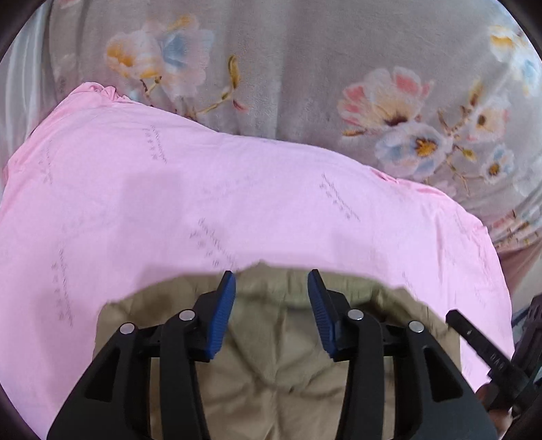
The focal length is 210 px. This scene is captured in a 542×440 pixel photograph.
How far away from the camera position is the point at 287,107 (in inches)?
15.02

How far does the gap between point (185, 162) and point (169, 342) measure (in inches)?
12.54

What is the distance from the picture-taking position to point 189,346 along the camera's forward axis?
61 mm

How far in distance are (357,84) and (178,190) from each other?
0.367 metres

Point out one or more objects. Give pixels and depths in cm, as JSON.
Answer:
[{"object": "flowery grey bed", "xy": [305, 66], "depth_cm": 30.2}, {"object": "pink cloth", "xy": [236, 189], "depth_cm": 32.9}]

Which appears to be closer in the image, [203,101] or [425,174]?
[203,101]

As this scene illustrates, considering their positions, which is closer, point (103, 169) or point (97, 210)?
point (97, 210)

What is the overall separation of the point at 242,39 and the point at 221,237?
336mm

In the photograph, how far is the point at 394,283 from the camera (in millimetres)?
292

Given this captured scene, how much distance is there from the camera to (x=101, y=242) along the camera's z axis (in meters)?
0.198

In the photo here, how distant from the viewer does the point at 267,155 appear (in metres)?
0.395

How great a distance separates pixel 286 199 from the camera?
339mm

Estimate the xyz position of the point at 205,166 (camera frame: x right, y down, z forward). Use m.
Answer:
(-0.111, -0.091, 0.338)

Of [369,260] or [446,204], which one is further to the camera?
[446,204]

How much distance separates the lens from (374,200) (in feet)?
1.299

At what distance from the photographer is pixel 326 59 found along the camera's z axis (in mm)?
283

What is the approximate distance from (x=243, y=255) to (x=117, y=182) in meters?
0.213

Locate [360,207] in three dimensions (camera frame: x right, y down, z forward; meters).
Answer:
(0.169, -0.025, 0.373)
